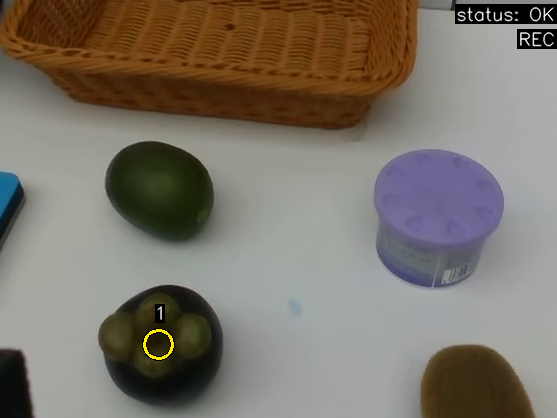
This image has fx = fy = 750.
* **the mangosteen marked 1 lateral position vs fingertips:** Left: 0.06 m.
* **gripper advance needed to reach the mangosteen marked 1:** 0.22 m.
